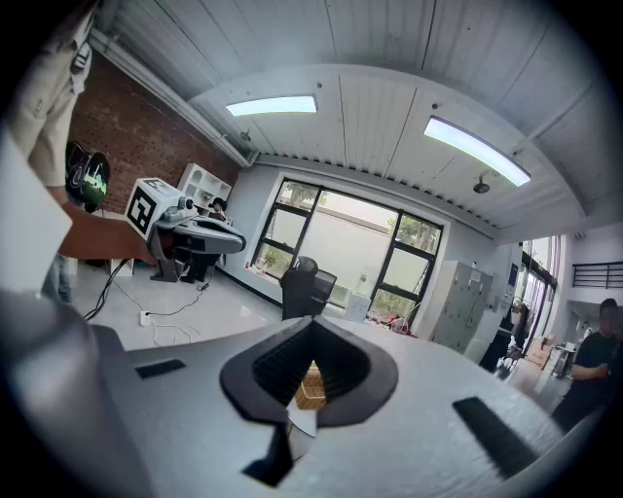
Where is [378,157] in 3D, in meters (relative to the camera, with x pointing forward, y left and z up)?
(1.953, -0.998, 1.354)

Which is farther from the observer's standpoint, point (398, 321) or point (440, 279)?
point (398, 321)

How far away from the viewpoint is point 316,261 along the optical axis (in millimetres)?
2967

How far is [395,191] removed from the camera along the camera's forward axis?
2330 mm

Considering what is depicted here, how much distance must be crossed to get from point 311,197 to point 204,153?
7.999 feet

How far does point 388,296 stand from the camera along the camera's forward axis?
2.577 m

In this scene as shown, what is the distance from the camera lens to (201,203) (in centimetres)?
251.4

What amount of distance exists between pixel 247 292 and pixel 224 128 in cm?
343.2

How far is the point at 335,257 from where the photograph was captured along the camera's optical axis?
114.02 inches

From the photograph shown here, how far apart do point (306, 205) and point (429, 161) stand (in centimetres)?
238.5

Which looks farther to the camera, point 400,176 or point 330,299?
point 330,299

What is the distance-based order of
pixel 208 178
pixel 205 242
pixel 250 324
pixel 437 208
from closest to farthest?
pixel 205 242, pixel 250 324, pixel 437 208, pixel 208 178

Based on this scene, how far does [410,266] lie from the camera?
2553 mm

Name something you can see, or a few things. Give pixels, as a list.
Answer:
- box [311,386]

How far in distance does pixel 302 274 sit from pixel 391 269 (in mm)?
2086

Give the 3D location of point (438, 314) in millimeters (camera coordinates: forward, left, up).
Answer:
(1704, -1895, -1049)

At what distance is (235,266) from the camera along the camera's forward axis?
3016 mm

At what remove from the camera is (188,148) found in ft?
6.341
